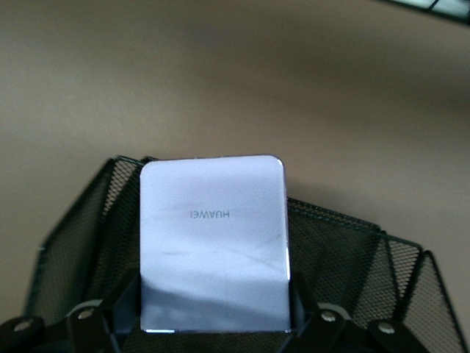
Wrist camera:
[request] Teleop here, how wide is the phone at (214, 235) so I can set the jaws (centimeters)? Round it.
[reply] 7
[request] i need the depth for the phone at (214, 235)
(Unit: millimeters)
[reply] 138
